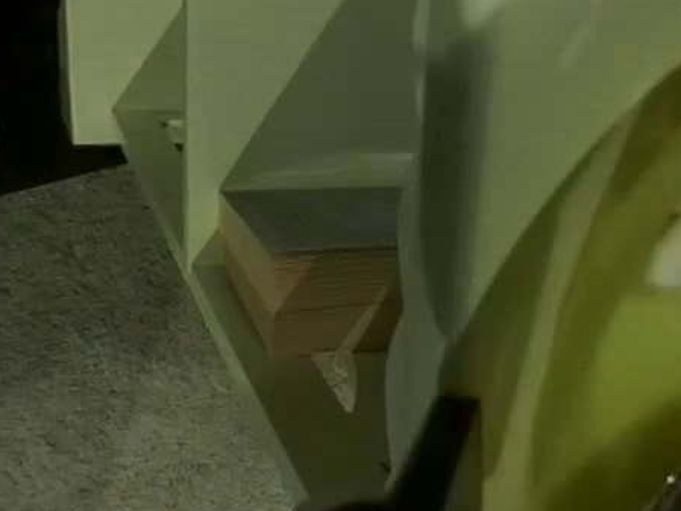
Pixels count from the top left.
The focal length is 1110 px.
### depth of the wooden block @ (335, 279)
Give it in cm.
approximately 41.2 cm

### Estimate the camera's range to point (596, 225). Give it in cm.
approximately 15.3 cm

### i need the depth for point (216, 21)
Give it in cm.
approximately 47.9 cm

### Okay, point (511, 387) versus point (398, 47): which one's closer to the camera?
point (511, 387)

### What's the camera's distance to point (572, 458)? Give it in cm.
approximately 16.2 cm

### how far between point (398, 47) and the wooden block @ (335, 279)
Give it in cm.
approximately 13.9 cm

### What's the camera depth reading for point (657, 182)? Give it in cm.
approximately 14.8 cm

